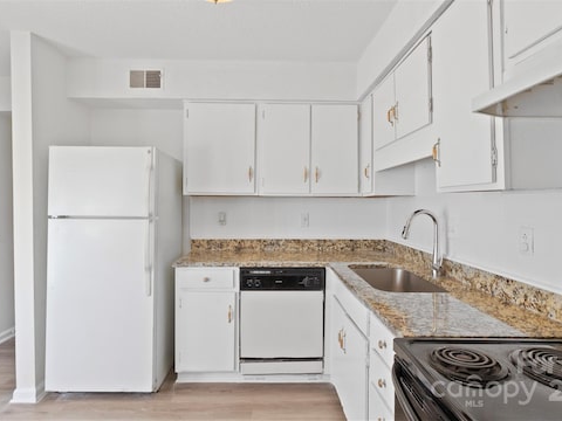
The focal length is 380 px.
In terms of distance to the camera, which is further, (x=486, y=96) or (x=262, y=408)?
(x=262, y=408)

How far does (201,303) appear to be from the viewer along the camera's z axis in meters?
2.71

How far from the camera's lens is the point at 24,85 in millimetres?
2430

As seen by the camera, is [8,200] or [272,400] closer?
[272,400]

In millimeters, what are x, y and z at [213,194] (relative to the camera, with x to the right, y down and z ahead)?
(-548, -127, 3018)

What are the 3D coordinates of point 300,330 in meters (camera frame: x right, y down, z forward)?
(0.14, 0.88, 2.76)

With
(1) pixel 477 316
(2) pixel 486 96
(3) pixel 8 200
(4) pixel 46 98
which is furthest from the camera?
(3) pixel 8 200

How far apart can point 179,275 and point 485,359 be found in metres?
2.09

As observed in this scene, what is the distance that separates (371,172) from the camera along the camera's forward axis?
2.93 metres

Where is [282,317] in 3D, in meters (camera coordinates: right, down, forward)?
(0.01, 0.78, 2.75)

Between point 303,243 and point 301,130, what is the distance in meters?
1.00

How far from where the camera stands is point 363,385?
5.85 feet

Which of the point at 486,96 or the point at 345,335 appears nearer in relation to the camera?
the point at 486,96

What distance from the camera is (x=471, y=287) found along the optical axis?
6.50ft

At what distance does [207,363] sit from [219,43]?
230 centimetres

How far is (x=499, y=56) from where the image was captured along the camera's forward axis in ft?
4.25

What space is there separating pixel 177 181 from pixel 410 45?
1.99m

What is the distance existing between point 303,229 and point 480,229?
1661 millimetres

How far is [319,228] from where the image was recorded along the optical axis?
342 centimetres

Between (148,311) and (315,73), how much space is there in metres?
2.21

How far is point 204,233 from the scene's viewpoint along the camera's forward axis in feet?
10.9

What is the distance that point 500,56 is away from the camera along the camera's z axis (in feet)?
4.24

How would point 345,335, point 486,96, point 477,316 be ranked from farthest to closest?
1. point 345,335
2. point 477,316
3. point 486,96
